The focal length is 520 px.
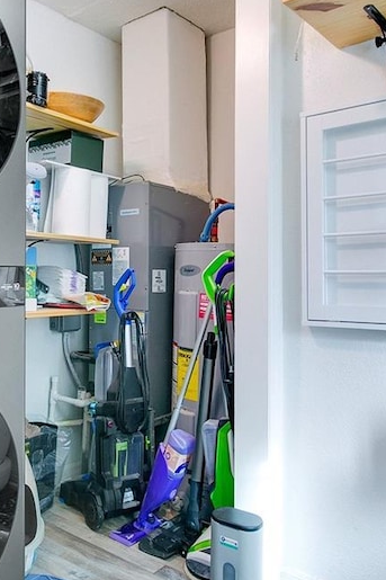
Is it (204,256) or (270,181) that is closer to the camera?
(270,181)

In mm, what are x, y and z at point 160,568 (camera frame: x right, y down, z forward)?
(-134, 1049, 2058)

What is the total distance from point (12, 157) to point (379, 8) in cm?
114

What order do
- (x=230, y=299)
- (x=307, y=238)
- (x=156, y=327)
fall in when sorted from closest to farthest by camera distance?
(x=307, y=238) < (x=230, y=299) < (x=156, y=327)

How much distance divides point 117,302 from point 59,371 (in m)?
0.52

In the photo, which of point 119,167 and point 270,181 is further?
point 119,167

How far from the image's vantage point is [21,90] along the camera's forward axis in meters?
1.30

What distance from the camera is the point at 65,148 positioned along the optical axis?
2.44m

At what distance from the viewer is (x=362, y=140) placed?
180 centimetres

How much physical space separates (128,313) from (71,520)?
97 centimetres

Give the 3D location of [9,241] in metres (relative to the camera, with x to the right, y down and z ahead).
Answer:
(-0.47, -0.12, 1.28)

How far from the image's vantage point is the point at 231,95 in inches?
117

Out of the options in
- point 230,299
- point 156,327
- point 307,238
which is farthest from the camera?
point 156,327

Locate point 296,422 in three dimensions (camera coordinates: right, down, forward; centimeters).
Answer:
(36, 47, 196)

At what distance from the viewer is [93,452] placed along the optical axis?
2438 millimetres

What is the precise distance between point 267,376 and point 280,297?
0.94 ft

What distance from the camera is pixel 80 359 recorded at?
282 cm

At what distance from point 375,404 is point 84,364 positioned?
159 cm

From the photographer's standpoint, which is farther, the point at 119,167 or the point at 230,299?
the point at 119,167

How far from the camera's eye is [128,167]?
2.88 meters

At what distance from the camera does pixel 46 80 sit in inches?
85.1

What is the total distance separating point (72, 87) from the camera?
2814 millimetres

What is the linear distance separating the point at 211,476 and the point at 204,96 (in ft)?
6.66
